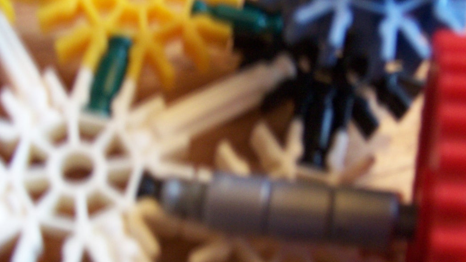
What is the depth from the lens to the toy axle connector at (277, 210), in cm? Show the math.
Edges: (138, 194), (415, 222)
Actual span across the view ~ 4.5 cm
Span in pixels = sqrt((415 - 138)**2 + (222 - 194)**2) = 278 px
Focal length ~ 660 px
Depth = focal length * actual span / span in pixels = 660 * 4.5 / 278 = 10.7 cm
